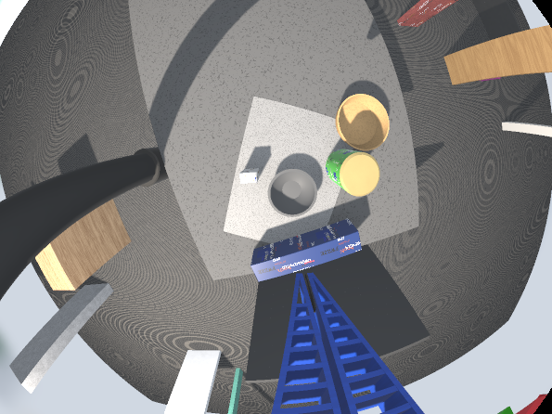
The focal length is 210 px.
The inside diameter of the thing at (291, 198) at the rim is 88mm.
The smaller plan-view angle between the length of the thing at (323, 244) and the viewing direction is 69°.
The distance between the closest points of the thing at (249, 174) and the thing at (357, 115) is 171mm.
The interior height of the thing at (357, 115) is 40mm.
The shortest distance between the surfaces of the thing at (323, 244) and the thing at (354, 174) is 83mm.
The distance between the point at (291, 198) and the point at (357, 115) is 225mm.
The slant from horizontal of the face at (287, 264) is 0°.
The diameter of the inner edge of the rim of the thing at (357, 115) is 105mm.
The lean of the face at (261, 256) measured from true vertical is 0°.
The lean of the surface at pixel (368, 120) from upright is 90°.
